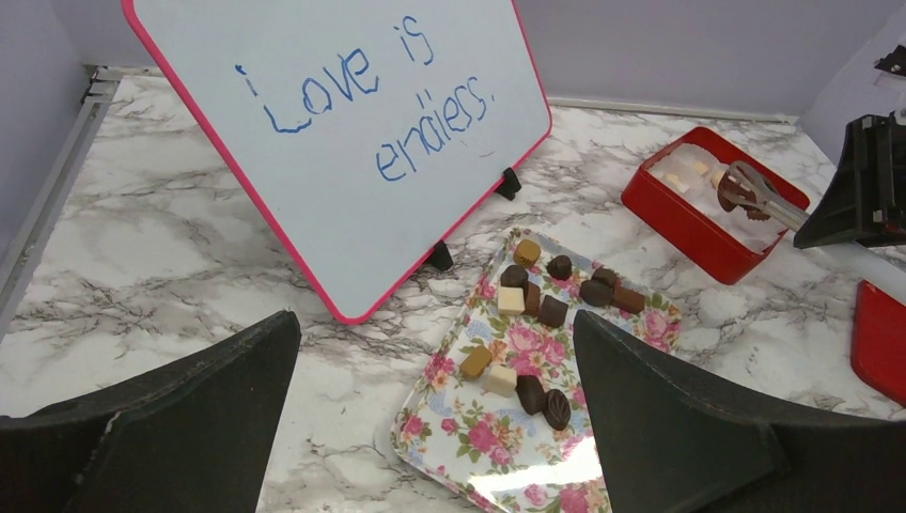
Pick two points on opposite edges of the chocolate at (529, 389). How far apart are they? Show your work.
True size ≈ 3.4 cm
Edge pixels: (524, 375), (538, 412)
Size in pixels = √((538 - 524)² + (412 - 375)²) = 40 px
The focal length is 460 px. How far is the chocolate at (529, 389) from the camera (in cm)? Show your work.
Distance from the camera = focal length · true size / size in pixels = 460 · 3.4 / 40 = 39.1 cm
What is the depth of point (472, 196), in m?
0.526
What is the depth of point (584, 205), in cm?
61.0
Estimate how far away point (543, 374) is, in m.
0.448
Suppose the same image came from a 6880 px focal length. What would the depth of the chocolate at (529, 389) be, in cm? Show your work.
Distance from the camera = focal length · true size / size in pixels = 6880 · 3.4 / 40 = 584.8 cm
